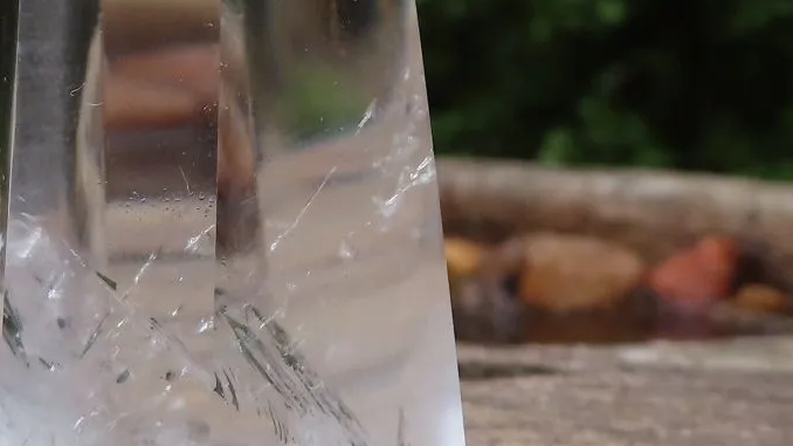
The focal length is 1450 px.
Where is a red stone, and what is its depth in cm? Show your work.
Pixel: (697, 273)
Opposite edges: (653, 292), (740, 253)
Span in the image = sqrt((740 - 653)^2 + (292 - 253)^2) = 95 px
Physical span: about 3.0 cm
Distance from the camera = focal length * physical span / span in the image = 1450 * 3.0 / 95 = 45.8 cm
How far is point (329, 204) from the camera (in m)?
0.222
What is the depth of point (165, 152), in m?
0.215
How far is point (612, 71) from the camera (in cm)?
59.6
